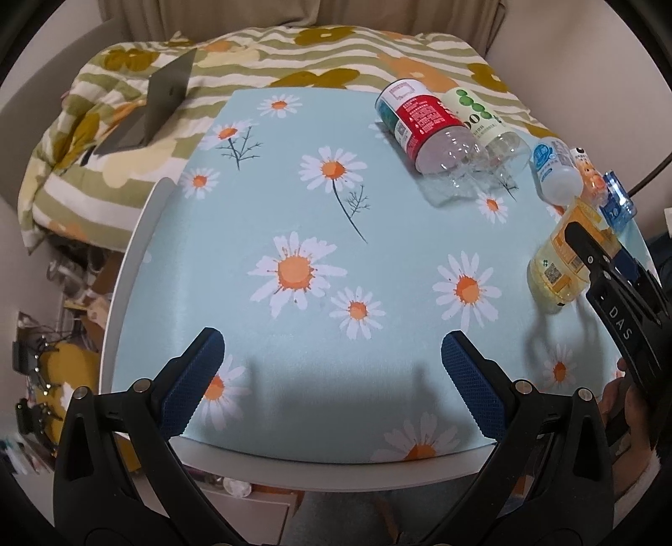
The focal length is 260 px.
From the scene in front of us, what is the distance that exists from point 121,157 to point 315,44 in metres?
0.816

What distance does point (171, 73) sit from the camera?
17.57 inches

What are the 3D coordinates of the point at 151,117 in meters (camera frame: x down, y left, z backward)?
(-0.356, 0.465, -0.467)

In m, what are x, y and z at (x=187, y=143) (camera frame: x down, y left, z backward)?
(-0.274, 0.352, -0.510)

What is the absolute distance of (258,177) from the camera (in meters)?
0.221

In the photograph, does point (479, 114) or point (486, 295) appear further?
point (479, 114)

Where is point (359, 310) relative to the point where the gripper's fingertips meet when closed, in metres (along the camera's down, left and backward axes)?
(0.002, -0.018, -0.044)

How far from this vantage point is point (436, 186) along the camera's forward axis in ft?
0.731

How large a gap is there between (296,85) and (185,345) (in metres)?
0.720

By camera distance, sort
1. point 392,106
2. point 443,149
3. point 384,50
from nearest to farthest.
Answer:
point 443,149 < point 392,106 < point 384,50

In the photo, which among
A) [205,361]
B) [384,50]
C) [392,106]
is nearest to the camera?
[205,361]

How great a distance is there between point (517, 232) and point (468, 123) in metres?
0.121

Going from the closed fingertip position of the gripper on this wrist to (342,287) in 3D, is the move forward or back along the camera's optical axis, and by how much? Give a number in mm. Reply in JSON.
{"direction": "forward", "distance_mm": 51}

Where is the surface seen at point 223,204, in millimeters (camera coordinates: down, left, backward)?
(-45, 96, -206)

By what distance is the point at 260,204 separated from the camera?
208 millimetres

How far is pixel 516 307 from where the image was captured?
0.588ft

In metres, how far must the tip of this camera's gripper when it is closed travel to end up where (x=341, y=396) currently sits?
0.057

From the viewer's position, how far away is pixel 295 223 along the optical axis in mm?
202

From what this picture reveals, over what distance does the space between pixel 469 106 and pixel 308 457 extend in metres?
0.333

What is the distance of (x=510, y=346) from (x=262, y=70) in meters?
0.938

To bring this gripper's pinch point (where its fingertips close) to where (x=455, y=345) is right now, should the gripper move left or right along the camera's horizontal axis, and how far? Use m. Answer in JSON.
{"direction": "right", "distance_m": 0.051}

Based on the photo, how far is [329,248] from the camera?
194 mm

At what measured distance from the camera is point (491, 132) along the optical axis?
196mm

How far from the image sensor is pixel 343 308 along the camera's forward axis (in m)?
0.175

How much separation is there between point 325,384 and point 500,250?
187 millimetres

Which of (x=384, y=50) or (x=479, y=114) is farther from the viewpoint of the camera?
(x=384, y=50)
